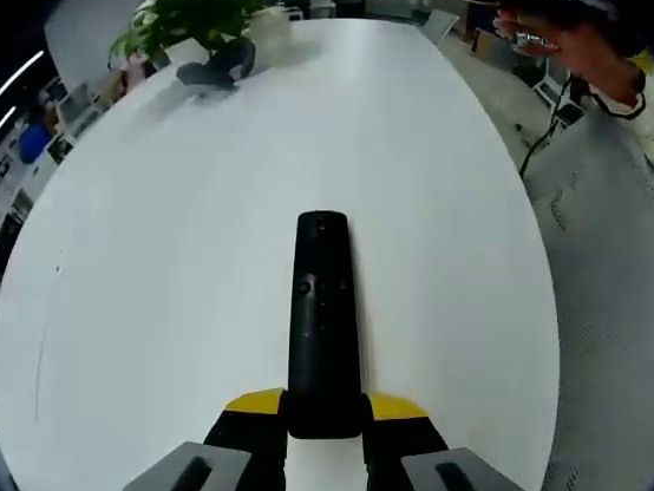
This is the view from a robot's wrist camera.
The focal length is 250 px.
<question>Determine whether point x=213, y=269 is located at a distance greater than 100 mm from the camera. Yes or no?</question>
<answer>yes</answer>
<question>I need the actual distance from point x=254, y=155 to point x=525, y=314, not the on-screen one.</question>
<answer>Close to 30 cm.</answer>
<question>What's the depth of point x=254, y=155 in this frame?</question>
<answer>About 26 cm.</answer>
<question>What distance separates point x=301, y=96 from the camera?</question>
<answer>I'd estimate 33 cm.</answer>
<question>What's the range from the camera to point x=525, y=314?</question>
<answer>Close to 15 cm.</answer>
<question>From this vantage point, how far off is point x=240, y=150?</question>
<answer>It's 26 cm away.</answer>
